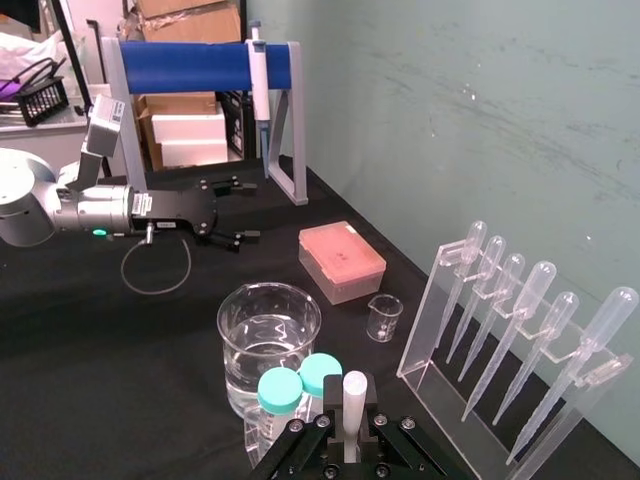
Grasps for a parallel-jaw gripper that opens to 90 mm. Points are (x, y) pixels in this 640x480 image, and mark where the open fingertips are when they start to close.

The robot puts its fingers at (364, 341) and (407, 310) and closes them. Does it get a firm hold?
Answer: Yes

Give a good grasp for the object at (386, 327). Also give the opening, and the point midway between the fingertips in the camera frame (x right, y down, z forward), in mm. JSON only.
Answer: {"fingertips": [[358, 315], [405, 328]], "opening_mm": 62, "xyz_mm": [75, 98, 509]}

